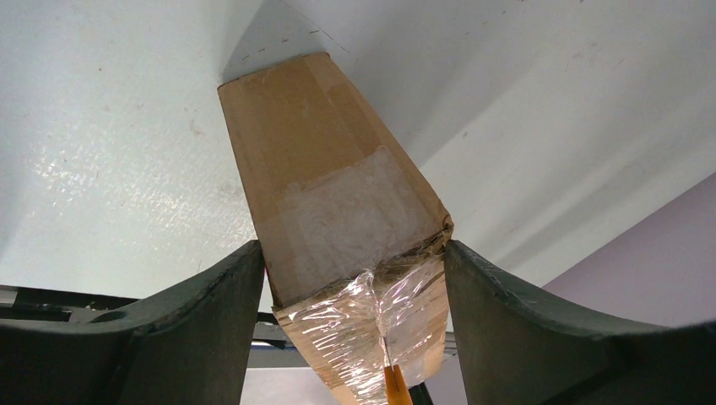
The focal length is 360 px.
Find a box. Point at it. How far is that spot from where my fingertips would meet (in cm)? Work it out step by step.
Where the fingertips would meet: pixel (354, 246), depth ≈ 14.9 cm
Box: pixel (351, 217), depth ≈ 14.0 cm
Ahead = object depth - fingertip depth = 14.0 - 14.9 = -0.9 cm
Right of the fingertips ≈ -0.1 cm
Down from the fingertips ≈ -1.2 cm
Straight-line distance = sqrt(ahead^2 + right^2 + down^2) = sqrt((-0.9)^2 + (-0.1)^2 + (-1.2)^2) = 1.5 cm
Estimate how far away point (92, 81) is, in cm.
20.6
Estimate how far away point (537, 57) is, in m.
0.303
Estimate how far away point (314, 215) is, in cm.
14.2
